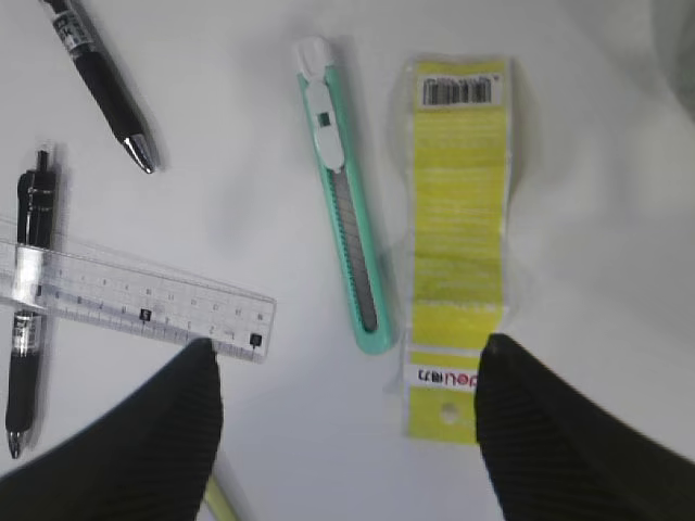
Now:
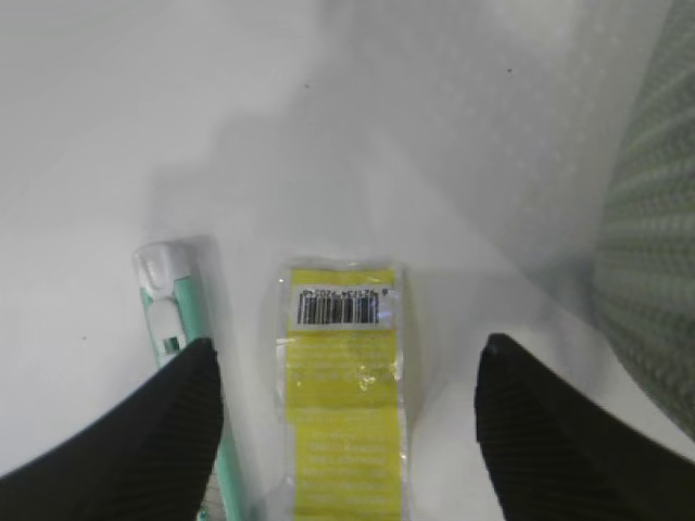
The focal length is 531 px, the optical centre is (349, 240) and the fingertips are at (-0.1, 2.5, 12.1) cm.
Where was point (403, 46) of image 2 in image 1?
out of view
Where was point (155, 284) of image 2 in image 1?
[310, 70]
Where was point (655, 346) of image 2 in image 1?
out of view
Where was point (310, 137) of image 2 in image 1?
out of view
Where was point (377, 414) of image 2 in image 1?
[487, 171]
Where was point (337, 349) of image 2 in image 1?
[456, 122]
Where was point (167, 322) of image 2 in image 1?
[320, 101]
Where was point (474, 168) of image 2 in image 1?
out of view
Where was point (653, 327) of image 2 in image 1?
out of view
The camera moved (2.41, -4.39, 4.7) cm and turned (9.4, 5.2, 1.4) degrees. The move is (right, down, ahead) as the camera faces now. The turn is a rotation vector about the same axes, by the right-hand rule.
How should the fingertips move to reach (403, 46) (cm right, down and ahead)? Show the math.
In image 1: out of view, so can't triangulate
Depth by eye ≈ 17.2 cm
Right of the camera = (x − centre x) × depth ÷ focal length = (403 − 349) × 17.2 ÷ 531 = 1.7 cm
Down from the camera = (y − centre y) × depth ÷ focal length = (46 − 240) × 17.2 ÷ 531 = -6.3 cm
From the fingertips = (right, down, depth) − fingertips = (1.7, -6.3, 17.2) − (-0.1, 2.5, 12.1) = (1.8, -8.8, 5.1) cm
Between the fingers? no
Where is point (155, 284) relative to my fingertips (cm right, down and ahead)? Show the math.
In image 1: (310, 70)
Lens distortion: small
With the camera's turn undone = (310, 70) rotated by (-9.4, -5.2, -1.4) degrees = (260, 162)
Disparity in y = 162 − 284 = -122 px
Pixels from centre = 162 − 240 = -78 px
Depth = (focal length × move down − pixels from centre × move ahead) ÷ disparity = (531 × (-4.39) − (-78) × 4.7) ÷ (-122) = (-2331.09 − (-366.6)) ÷ (-122) = -1964.49 ÷ (-122) = 16.1 cm
Right of the camera = (x − centre x) × depth ÷ focal length = (155 − 349) × 16.1 ÷ 531 = -5.9 cm
Down from the camera = (y − centre y) × depth ÷ focal length = (284 − 240) × 16.1 ÷ 531 = 1.3 cm
From the fingertips = (right, down, depth) − fingertips = (-5.9, 1.3, 16.1) − (-0.1, 2.5, 12.1) = (-5.8, -1.2, 4.0) cm
Between the fingers? no
